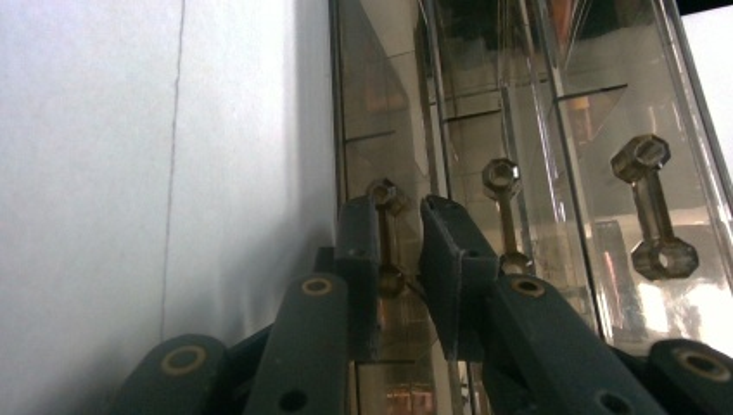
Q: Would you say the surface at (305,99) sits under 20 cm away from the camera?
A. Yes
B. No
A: A.
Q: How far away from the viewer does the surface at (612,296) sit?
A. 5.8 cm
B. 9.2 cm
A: B.
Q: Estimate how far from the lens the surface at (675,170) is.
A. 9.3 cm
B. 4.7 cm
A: A.
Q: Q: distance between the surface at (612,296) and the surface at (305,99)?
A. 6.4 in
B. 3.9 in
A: B.
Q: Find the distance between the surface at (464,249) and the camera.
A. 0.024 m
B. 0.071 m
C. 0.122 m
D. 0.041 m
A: B.
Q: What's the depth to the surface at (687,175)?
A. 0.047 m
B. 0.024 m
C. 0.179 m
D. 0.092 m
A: D.
